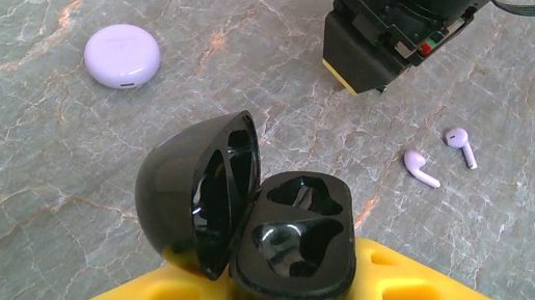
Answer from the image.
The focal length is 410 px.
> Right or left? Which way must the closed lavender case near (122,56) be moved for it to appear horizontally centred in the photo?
right
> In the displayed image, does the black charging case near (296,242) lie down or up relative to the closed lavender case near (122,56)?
down
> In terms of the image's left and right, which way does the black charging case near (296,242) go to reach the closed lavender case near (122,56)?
left
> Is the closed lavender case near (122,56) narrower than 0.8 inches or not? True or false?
False.
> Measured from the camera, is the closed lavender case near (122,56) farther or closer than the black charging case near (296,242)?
farther
